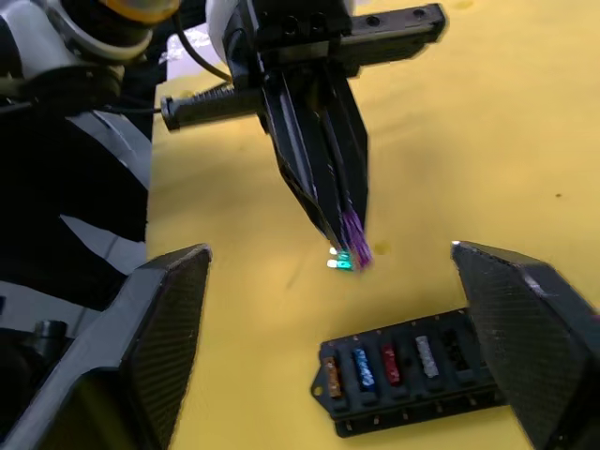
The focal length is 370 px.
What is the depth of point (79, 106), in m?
0.290
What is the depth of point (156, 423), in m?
0.067
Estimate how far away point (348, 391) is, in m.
0.184
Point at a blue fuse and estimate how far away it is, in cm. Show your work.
Position in the image: (366, 375)
Endpoints: (359, 348), (369, 391)
Apparent size = √((369 − 359)² + (391 − 348)²) = 44 px
True size ≈ 2.1 cm
Distance = focal length × true size / apparent size = 370 × 2.1 / 44 = 17.7 cm
